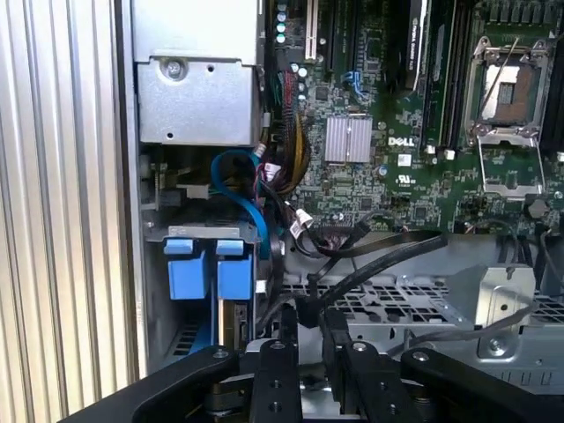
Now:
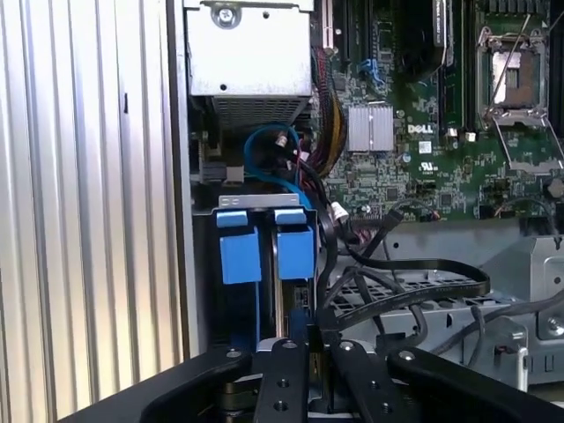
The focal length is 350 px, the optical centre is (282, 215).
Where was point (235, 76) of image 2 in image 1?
[182, 124]
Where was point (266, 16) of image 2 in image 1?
[211, 69]
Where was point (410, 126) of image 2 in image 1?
[391, 138]
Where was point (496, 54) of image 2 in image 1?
[491, 67]
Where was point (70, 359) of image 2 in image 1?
[73, 324]
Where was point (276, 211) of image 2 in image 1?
[218, 242]
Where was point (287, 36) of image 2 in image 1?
[230, 88]
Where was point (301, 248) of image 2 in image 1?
[239, 274]
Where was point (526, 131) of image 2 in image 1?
[514, 149]
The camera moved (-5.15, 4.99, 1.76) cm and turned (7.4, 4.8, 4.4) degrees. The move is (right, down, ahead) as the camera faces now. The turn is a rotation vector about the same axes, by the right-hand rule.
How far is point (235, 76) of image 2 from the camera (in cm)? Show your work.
Same point in image 1: (182, 124)
Lens distortion: small
With the camera's turn undone = (182, 124) rotated by (-7.4, -4.8, -4.4) degrees = (147, 178)
Shift in y = 178 - 76 = 102 px
Pixels from centre = 178 - 215 = -37 px
Depth = (focal length · move down - pixels from centre · move ahead) / shift = (350 · 4.99 - (-37) · 1.76) / 102 = (1746.5 - (-65.12)) / 102 = 1811.62 / 102 = 17.8 cm
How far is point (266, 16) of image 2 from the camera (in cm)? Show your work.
Same point in image 1: (211, 69)
Lens distortion: small
With the camera's turn undone = (211, 69) rotated by (-7.4, -4.8, -4.4) degrees = (174, 124)
Shift in y = 124 - 16 = 108 px
Pixels from centre = 124 - 215 = -91 px
Depth = (focal length · move down - pixels from centre · move ahead) / shift = (350 · 4.99 - (-91) · 1.76) / 108 = (1746.5 - (-160.16)) / 108 = 1906.66 / 108 = 17.7 cm
